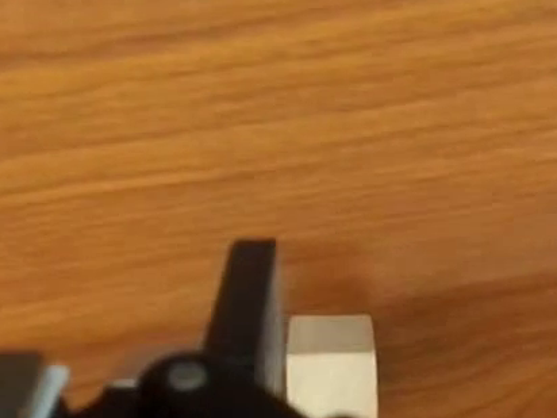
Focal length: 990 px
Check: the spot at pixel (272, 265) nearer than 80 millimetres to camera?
No
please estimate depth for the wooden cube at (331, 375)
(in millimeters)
318 millimetres
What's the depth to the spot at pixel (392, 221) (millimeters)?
340 millimetres
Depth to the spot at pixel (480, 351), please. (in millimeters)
353 millimetres
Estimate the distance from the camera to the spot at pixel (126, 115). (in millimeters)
336 millimetres
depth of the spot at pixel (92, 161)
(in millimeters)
341 millimetres
